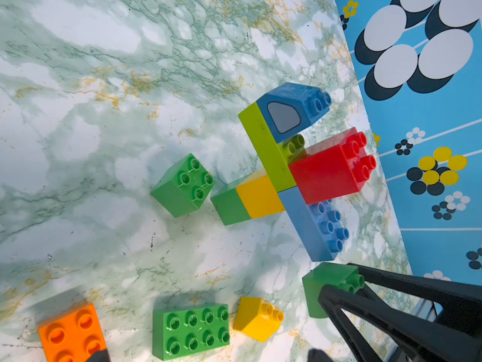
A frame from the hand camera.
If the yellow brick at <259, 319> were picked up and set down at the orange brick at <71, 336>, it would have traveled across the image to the left.
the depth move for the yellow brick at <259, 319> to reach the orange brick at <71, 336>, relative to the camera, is closer
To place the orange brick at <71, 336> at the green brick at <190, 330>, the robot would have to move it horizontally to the right in the image.
